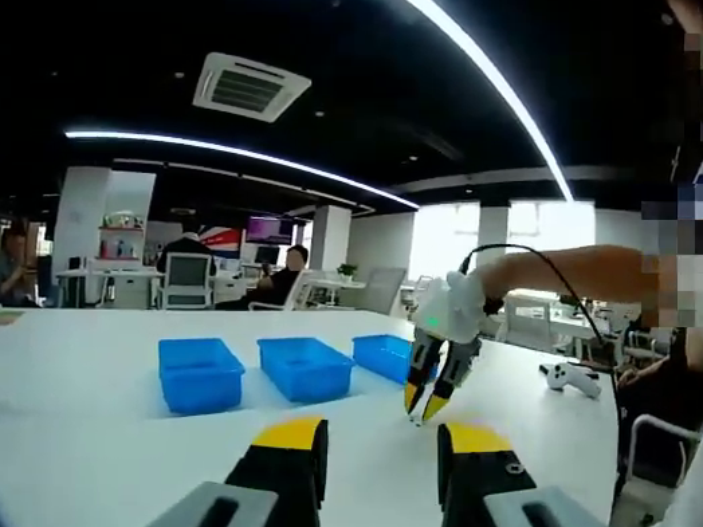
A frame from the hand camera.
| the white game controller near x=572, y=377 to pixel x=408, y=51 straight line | 2.4 metres |
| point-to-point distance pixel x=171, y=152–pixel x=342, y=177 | 2.8 metres |
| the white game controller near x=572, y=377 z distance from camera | 0.4 metres |
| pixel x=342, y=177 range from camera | 4.2 metres |
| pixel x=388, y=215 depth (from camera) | 5.4 metres |
